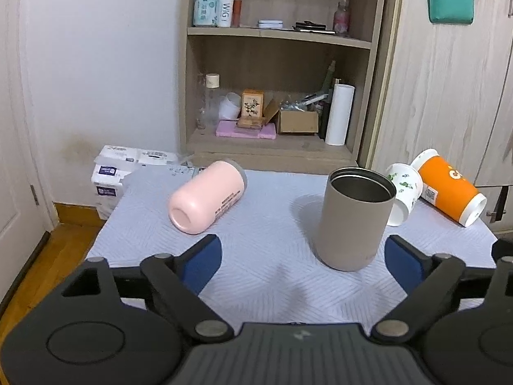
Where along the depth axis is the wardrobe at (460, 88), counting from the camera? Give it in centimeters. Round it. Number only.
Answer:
73
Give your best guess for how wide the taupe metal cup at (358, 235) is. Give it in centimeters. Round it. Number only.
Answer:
7
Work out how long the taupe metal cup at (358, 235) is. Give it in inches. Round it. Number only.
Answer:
5
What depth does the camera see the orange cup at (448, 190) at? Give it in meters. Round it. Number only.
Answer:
0.46
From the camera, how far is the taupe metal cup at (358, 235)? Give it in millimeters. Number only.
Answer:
313
